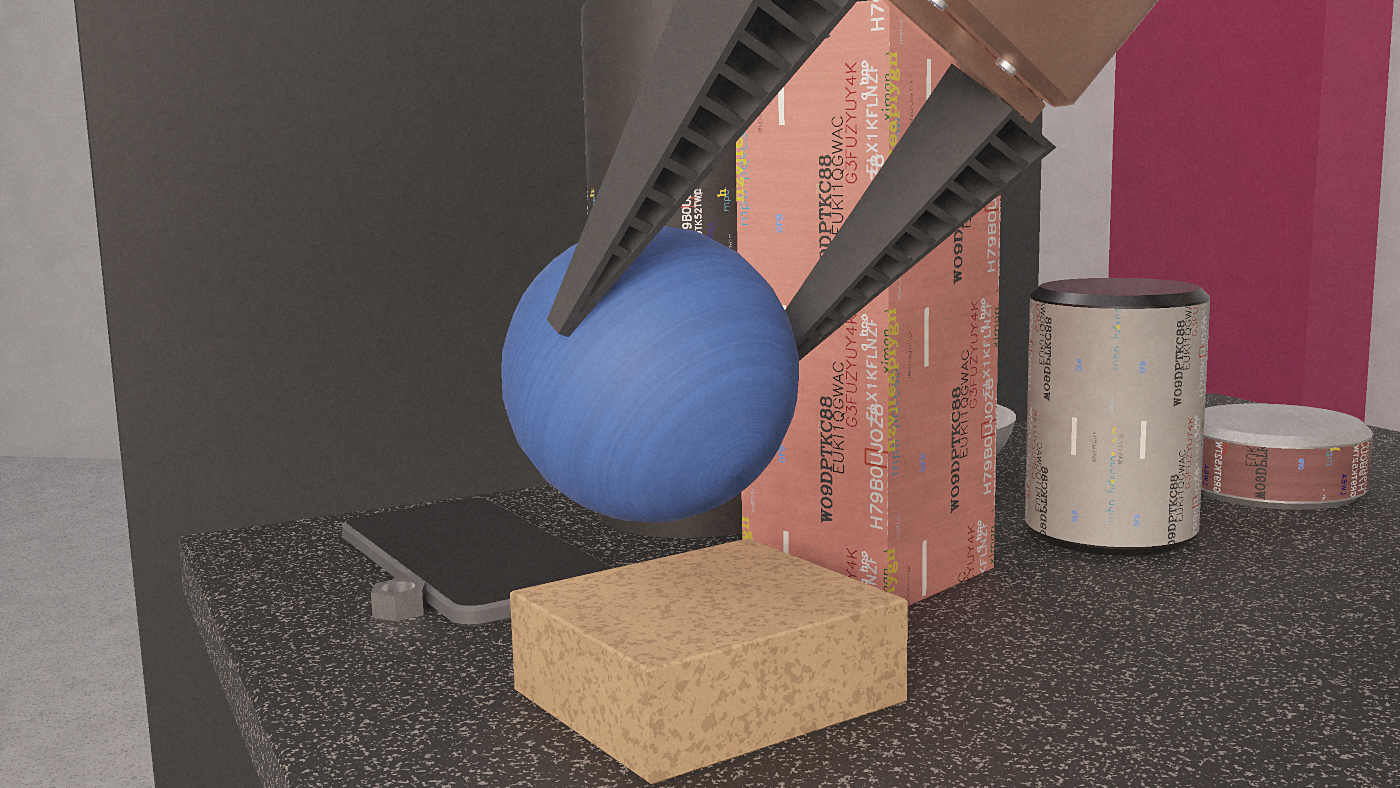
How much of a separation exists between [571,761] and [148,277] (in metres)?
0.514

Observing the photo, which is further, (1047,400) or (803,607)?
(1047,400)

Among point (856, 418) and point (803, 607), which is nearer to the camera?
point (803, 607)

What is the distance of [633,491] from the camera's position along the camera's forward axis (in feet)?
0.958

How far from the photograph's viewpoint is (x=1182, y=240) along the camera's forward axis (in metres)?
2.775

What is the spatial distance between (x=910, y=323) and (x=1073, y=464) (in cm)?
12.3

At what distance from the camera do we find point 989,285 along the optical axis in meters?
0.545

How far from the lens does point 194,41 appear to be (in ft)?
2.598

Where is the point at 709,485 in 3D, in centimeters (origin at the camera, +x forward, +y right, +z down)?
(29.5, 0.2, 1.9)

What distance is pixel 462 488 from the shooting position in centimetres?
90.6

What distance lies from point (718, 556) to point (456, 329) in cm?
44.6

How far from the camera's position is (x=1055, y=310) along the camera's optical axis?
1.905 ft

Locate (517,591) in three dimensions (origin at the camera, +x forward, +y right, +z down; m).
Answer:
(0.451, -0.059, 0.064)

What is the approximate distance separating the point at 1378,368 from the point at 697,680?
2882 mm

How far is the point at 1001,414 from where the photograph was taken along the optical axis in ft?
2.348

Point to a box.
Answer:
[707,654]

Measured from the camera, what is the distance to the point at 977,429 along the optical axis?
1.806 feet

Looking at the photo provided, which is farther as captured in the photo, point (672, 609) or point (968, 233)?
point (968, 233)

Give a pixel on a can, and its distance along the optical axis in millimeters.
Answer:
(1116, 414), 572 millimeters
